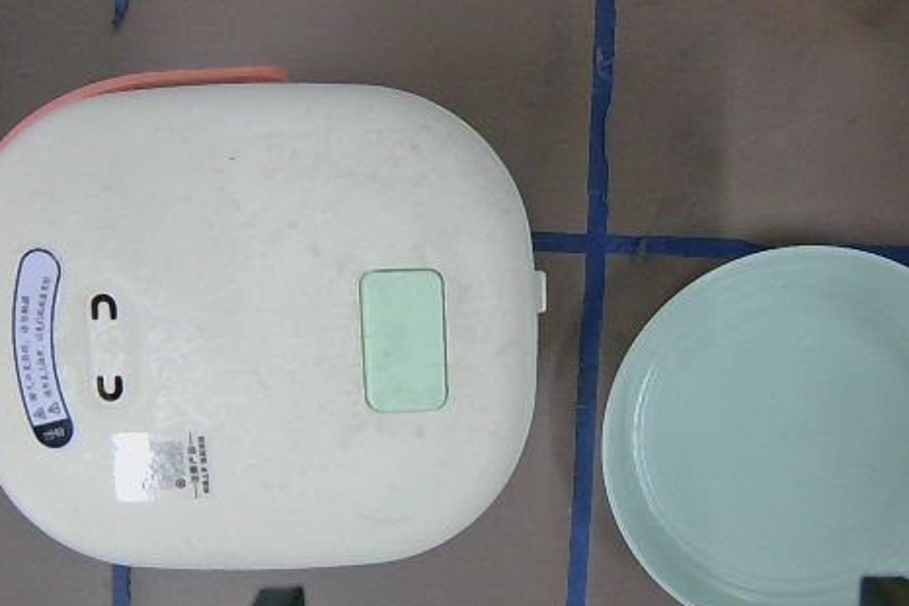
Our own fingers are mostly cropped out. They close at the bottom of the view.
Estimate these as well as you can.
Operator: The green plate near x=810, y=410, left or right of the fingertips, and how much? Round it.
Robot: Measured sideways from the fingers, the position of the green plate is 14cm right.
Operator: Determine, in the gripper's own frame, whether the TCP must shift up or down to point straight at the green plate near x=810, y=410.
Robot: In the tool frame, the vertical direction toward the green plate near x=810, y=410 is down.
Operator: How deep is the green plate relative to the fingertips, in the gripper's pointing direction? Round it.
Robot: Along the tool axis, the green plate sits beyond the tool tip by 29cm.
